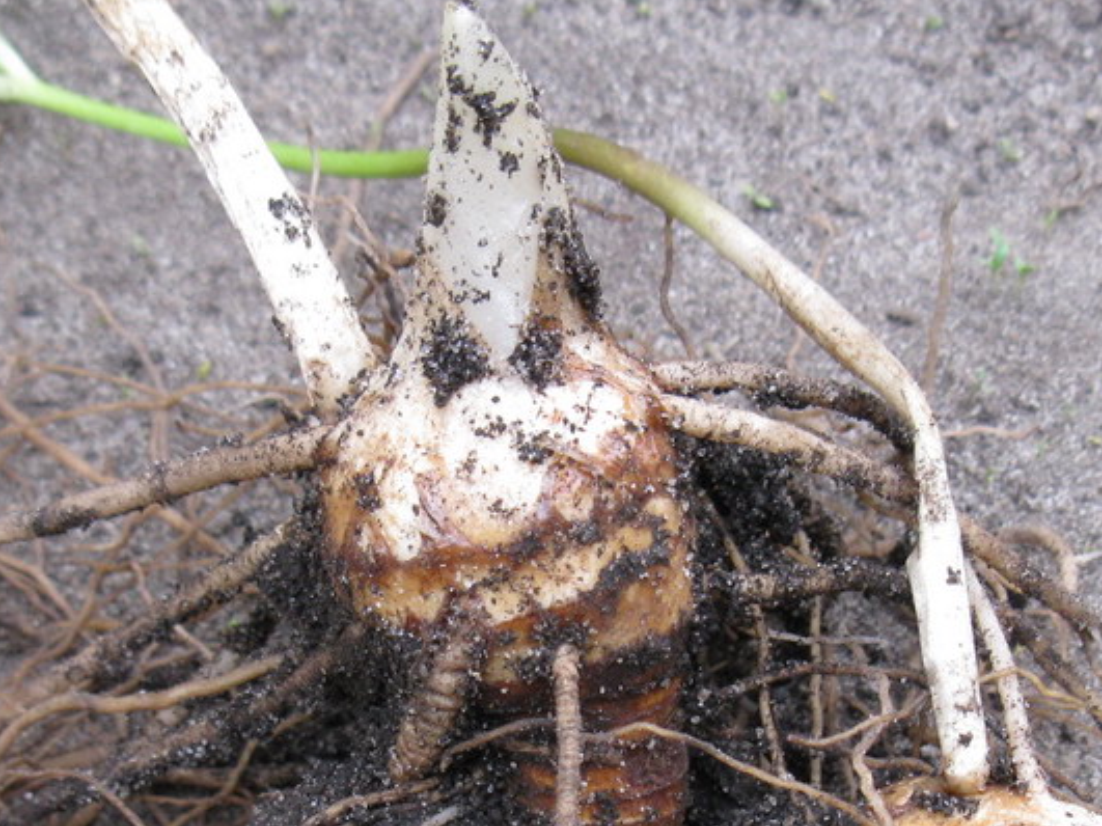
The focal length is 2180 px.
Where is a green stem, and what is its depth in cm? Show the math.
Position in the image: (177, 135)
Edges: (15, 94), (422, 173)
Apparent size = √((422 - 15)² + (173 - 94)²) = 415 px
Real size ≈ 4.5 cm
Distance from the camera = focal length × real size / apparent size = 2180 × 4.5 / 415 = 23.6 cm
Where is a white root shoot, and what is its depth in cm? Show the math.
Position in the image: (914, 414)
Edges: (577, 133), (982, 781)
Apparent size = √((982 - 577)² + (781 - 133)²) = 764 px
Real size ≈ 6.6 cm
Distance from the camera = focal length × real size / apparent size = 2180 × 6.6 / 764 = 18.8 cm
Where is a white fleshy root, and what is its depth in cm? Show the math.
Position in the image: (507, 407)
Edges: (470, 9), (519, 669)
Apparent size = √((519 - 470)² + (669 - 9)²) = 662 px
Real size ≈ 5.4 cm
Distance from the camera = focal length × real size / apparent size = 2180 × 5.4 / 662 = 17.8 cm
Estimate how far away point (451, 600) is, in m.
0.176
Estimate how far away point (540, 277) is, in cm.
17.9
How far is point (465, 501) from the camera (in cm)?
17.4
